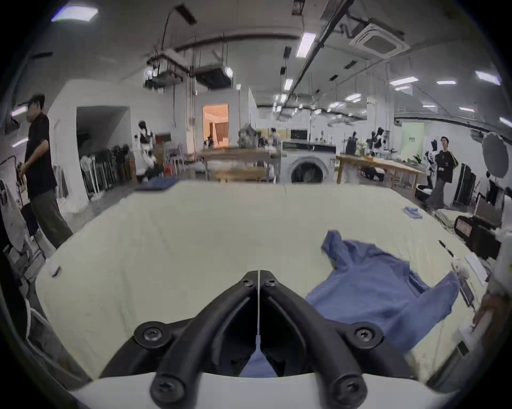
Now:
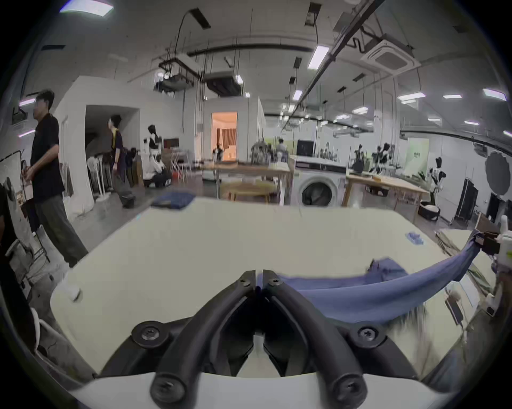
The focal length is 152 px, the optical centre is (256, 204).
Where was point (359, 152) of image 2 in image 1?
[353, 138]
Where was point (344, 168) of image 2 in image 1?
[333, 148]
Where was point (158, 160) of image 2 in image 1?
[150, 154]
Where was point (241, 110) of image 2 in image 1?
[232, 101]
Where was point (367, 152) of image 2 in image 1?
[361, 139]
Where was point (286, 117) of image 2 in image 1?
[279, 108]
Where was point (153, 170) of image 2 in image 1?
[146, 165]
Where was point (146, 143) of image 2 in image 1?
[137, 139]
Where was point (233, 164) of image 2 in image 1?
[220, 150]
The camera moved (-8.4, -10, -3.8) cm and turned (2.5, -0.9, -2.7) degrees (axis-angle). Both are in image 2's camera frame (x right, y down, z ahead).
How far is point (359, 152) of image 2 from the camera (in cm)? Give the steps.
Same point in image 1: (353, 138)
Lens distortion: too large to triangulate
Depth by eye ~ 537.4 cm
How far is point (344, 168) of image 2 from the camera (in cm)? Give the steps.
Same point in image 1: (333, 148)
Lens distortion: too large to triangulate
Depth by eye ~ 141.7 cm
